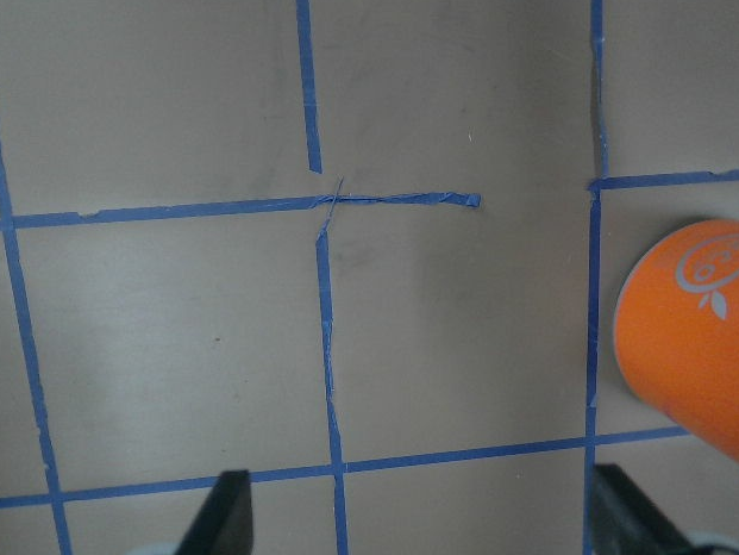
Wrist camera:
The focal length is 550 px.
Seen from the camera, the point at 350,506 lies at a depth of 50 centimetres.
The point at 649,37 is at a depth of 46 centimetres.
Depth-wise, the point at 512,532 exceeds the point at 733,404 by 17 centimetres.
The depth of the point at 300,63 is 44 centimetres.
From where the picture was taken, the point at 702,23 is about 46 centimetres away.
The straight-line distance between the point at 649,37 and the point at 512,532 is 45 centimetres.
